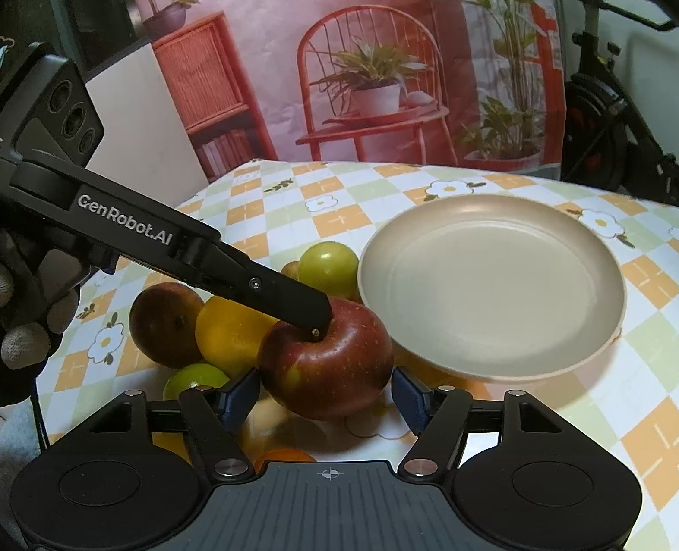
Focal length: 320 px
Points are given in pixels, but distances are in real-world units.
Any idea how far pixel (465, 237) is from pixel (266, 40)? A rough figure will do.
74 cm

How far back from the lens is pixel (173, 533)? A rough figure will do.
3 cm

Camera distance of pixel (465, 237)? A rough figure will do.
26 cm

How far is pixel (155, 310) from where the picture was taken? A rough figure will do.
19 cm

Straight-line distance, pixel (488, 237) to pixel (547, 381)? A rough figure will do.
14 cm

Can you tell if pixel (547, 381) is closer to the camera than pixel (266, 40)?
Yep

